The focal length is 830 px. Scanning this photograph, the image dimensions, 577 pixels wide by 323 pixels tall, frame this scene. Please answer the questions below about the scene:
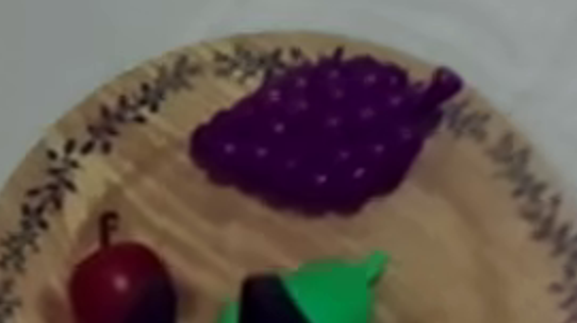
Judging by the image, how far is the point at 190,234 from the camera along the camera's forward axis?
0.439m

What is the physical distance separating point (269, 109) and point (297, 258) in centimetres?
8.0

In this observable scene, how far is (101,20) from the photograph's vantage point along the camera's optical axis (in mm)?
510

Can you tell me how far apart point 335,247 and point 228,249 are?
5.6cm

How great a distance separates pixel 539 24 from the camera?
19.33 inches

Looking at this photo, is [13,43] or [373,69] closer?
[373,69]

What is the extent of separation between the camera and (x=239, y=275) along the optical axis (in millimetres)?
430

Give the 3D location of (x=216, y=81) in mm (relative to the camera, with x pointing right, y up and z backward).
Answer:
(-41, 46, -471)

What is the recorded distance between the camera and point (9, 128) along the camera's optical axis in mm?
477

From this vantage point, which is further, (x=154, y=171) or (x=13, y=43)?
(x=13, y=43)

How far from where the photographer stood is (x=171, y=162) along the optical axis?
45.5 centimetres

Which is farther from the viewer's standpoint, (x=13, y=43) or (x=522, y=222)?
(x=13, y=43)

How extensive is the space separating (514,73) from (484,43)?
26 mm

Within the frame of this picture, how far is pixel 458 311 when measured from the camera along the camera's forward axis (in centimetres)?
41.2

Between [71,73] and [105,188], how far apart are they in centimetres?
8.9

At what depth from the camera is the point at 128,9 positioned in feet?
1.683

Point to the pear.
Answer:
[333,311]

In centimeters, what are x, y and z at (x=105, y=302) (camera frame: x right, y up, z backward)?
(-8.6, -6.7, -37.9)
